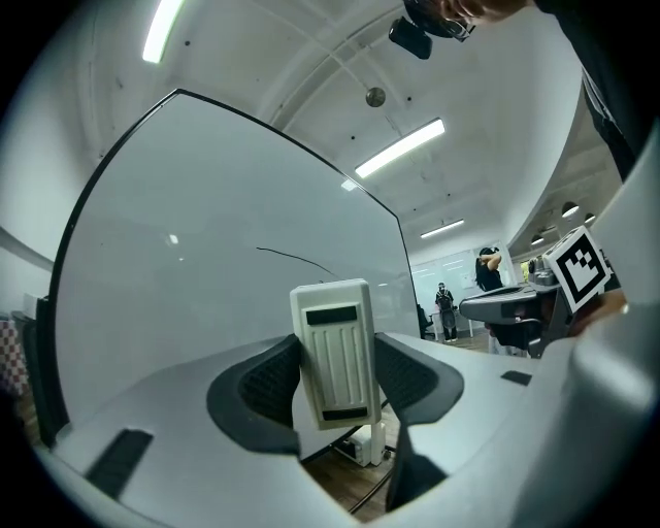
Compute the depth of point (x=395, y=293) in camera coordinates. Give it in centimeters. Roughly 67.6 cm from the viewpoint.
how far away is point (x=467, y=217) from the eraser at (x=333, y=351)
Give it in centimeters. It comes to 648.4 cm.
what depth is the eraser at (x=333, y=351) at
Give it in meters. Somewhere near 0.095 m.
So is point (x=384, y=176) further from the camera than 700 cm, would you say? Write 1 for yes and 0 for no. 0
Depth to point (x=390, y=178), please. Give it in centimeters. Roughly 314.0 cm from the viewpoint.
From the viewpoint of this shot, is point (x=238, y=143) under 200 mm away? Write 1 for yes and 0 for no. 0
